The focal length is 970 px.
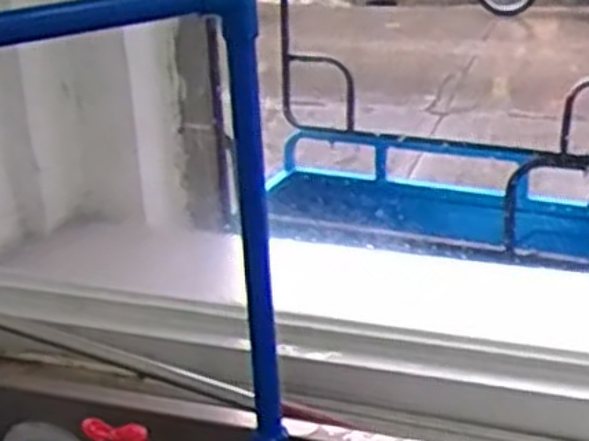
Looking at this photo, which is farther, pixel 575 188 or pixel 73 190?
pixel 575 188

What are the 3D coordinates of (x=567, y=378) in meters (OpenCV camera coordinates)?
(0.235, 0.136, 0.829)

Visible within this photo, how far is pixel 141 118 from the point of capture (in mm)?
1288

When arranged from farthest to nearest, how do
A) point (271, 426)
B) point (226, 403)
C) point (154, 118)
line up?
point (154, 118)
point (226, 403)
point (271, 426)

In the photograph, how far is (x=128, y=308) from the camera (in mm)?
929

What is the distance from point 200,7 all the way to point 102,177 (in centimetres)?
76.0

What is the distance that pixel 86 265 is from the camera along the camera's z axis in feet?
3.89

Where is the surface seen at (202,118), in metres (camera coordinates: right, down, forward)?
(-0.122, -0.136, 1.298)

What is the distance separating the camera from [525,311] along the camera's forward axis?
3.769ft

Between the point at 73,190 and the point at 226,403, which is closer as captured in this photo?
the point at 226,403

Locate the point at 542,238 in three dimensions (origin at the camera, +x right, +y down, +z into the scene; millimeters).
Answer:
(674, 49, 2620)

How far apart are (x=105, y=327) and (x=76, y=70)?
16.20 inches

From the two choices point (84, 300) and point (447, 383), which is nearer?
point (447, 383)

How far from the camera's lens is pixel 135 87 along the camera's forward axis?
125.0 centimetres

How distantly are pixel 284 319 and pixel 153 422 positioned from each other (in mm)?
153

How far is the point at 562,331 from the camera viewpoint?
112.2cm

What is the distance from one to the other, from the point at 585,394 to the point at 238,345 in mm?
308

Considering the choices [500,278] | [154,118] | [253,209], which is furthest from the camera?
[154,118]

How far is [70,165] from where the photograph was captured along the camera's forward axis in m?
1.32

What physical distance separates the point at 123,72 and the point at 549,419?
27.27 inches

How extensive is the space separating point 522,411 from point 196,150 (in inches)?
25.32

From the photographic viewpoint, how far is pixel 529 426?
82.5 cm

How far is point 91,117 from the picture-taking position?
4.169ft
